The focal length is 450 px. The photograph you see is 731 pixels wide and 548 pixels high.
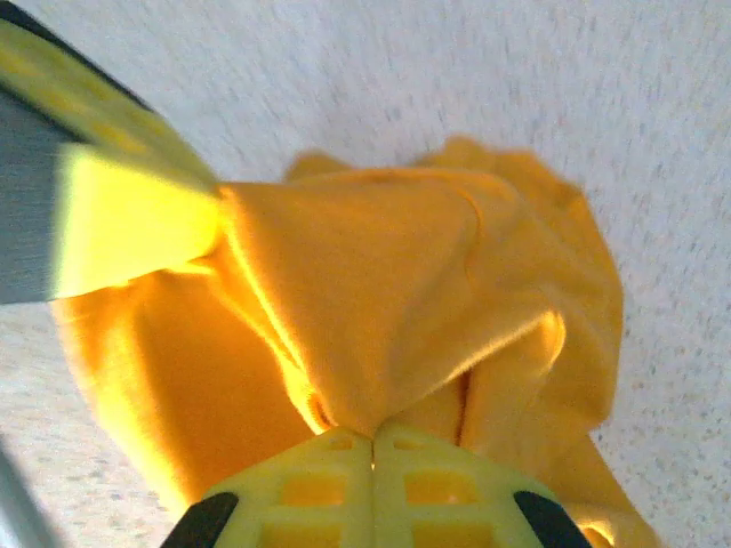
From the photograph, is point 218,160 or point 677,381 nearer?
point 677,381

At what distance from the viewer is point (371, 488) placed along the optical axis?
0.065m

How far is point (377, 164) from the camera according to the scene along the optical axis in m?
0.271

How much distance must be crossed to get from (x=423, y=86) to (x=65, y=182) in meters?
0.244

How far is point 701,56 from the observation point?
10.84 inches

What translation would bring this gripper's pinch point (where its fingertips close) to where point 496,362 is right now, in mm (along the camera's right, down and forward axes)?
(53, 1, 95)

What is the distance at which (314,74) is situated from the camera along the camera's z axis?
29.0cm

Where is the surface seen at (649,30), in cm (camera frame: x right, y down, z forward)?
(18.0, -15.9, 28.2)

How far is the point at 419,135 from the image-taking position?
10.80 inches

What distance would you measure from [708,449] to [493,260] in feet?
0.481

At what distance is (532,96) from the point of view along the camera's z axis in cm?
27.6

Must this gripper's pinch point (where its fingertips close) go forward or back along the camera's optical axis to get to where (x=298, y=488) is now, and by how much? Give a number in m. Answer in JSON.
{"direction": "back", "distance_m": 0.021}

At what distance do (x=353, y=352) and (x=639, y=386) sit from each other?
0.187m

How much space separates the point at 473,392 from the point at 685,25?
0.917 ft

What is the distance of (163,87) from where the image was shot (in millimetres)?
295

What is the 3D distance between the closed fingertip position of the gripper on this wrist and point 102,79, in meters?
0.112

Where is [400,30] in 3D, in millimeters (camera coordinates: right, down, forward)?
(22, -165, 294)

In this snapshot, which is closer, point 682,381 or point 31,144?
point 31,144

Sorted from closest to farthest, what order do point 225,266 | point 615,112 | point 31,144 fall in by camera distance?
1. point 31,144
2. point 225,266
3. point 615,112

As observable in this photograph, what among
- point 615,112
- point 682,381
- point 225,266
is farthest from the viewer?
point 615,112

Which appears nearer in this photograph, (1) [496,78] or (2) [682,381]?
(2) [682,381]

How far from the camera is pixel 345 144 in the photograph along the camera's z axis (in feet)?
0.906

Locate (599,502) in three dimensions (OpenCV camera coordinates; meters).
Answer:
(0.107, 0.103, 0.204)

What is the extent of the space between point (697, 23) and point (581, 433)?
26.7cm

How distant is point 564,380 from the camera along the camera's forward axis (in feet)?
0.708

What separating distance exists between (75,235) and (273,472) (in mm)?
60

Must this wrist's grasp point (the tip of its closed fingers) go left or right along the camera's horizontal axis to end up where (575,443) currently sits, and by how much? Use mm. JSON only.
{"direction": "right", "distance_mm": 99}
